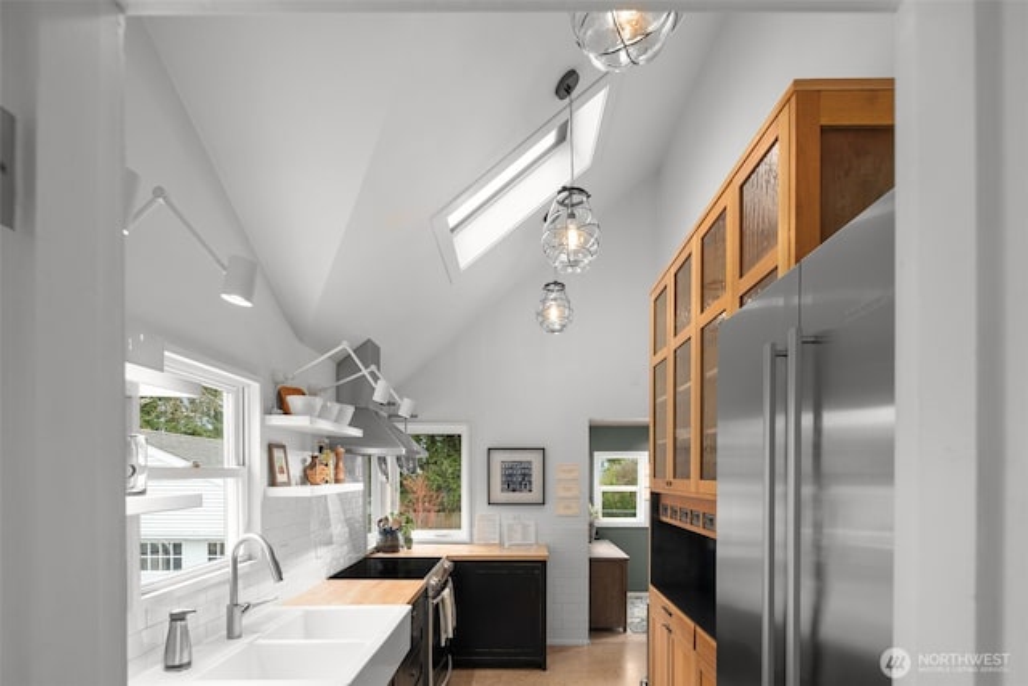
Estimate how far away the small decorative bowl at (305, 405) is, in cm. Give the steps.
Edges: (286, 399), (323, 403)
Actual size ≈ 17.2 cm
Size in pixels = sqrt((323 - 286)^2 + (403 - 399)^2) = 37 px
Focal length ≈ 780 px
Depth = focal length * actual size / size in pixels = 780 * 17.2 / 37 = 362.6 cm
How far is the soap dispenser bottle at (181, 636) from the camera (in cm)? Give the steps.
Edges: (180, 608), (176, 671)
Actual size ≈ 18.6 cm
Size in pixels = sqrt((180 - 176)^2 + (671 - 608)^2) = 63 px
Depth = focal length * actual size / size in pixels = 780 * 18.6 / 63 = 230.3 cm
